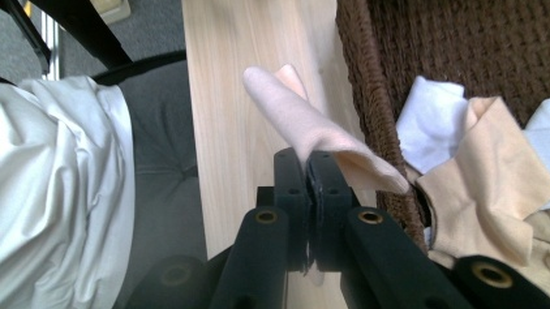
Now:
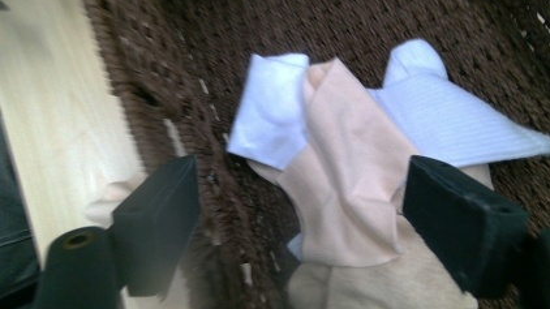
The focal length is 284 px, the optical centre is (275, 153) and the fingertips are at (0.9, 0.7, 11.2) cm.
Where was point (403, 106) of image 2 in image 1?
[548, 149]
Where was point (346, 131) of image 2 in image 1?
[497, 156]
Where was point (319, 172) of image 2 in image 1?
[460, 183]
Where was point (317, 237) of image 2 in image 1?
[451, 233]
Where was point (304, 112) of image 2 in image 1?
[458, 133]
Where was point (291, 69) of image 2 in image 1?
[450, 96]
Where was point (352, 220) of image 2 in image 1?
[483, 228]
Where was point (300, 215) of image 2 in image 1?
[434, 213]
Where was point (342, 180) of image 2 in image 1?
[487, 194]
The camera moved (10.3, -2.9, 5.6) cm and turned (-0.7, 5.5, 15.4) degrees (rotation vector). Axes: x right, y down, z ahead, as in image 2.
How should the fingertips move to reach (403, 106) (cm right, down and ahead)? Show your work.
In image 1: (548, 149)
Lens distortion: small
Corrected for the turn = (548, 149) rotated by (0.7, -5.5, -15.4) degrees = (490, 83)
Disparity in x = 490 − 403 = 87 px
Pixels from centre = 490 − 275 = 215 px
Depth = (focal length × move right − pixels from centre × move ahead) / disparity = (284 × 10.3 − 215 × 5.6) / 87 = (2925.2 − 1204) / 87 = 1721.2 / 87 = 19.8 cm
Right of the camera = (x − centre x) × depth / focal length = (403 − 275) × 19.8 / 284 = 8.9 cm
Down from the camera = (y − centre y) × depth / focal length = (106 − 153) × 19.8 / 284 = -3.3 cm
Offset = (right, down, depth) − fingertips = (8.9, -3.3, 19.8) − (0.9, 0.7, 11.2) = (8.0, -4.0, 8.6) cm
Between the fingers? no
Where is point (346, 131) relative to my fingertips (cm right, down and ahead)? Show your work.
In image 1: (497, 156)
Lens distortion: small
Corrected for the turn = (497, 156) rotated by (0.7, -5.5, -15.4) degrees = (450, 101)
Disparity in x = 450 − 346 = 104 px
Pixels from centre = 450 − 275 = 175 px
Depth = (focal length × move right − pixels from centre × move ahead) / disparity = (284 × 10.3 − 175 × 5.6) / 104 = (2925.2 − 980) / 104 = 1945.2 / 104 = 18.7 cm
Right of the camera = (x − centre x) × depth / focal length = (346 − 275) × 18.7 / 284 = 4.7 cm
Down from the camera = (y − centre y) × depth / focal length = (131 − 153) × 18.7 / 284 = -1.4 cm
Offset = (right, down, depth) − fingertips = (4.7, -1.4, 18.7) − (0.9, 0.7, 11.2) = (3.8, -2.1, 7.5) cm
Between the fingers? no
